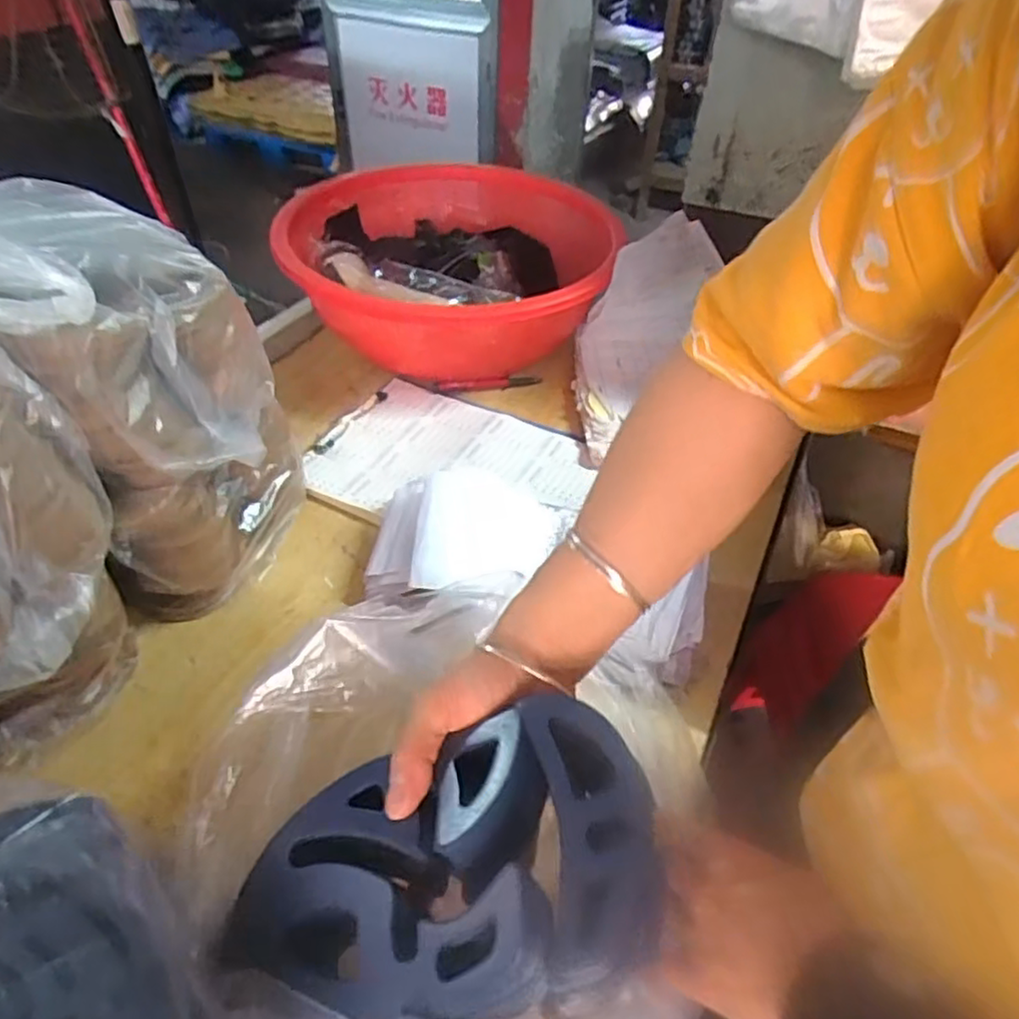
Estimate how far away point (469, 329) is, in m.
0.77
